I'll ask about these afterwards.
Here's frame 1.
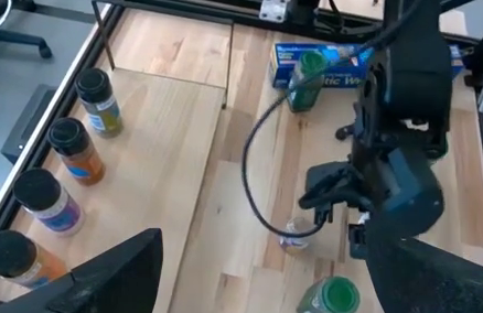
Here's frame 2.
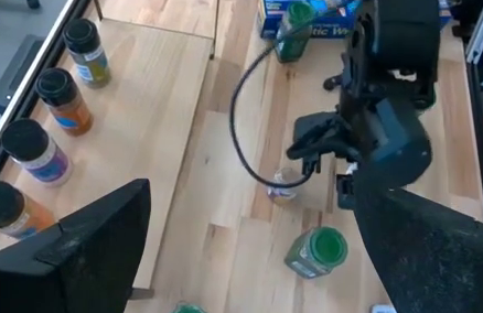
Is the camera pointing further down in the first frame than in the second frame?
No.

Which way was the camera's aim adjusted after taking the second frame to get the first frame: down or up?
Up.

